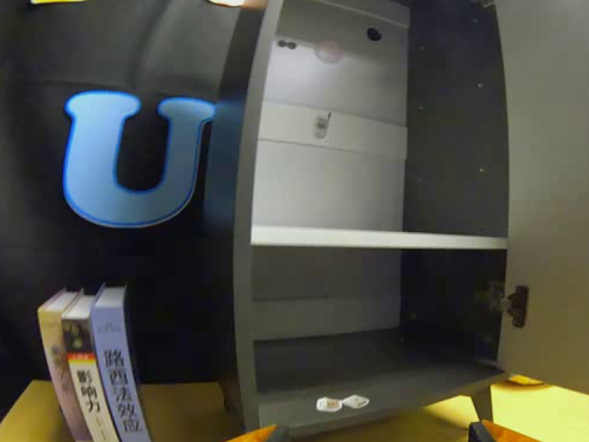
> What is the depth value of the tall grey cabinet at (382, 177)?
69.6 cm
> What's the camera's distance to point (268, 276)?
62.2 cm
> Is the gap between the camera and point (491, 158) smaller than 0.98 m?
Yep
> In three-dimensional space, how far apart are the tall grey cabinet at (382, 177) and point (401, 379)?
42.4 cm
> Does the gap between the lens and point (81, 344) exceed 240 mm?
Yep
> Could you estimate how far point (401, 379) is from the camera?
43.0 cm
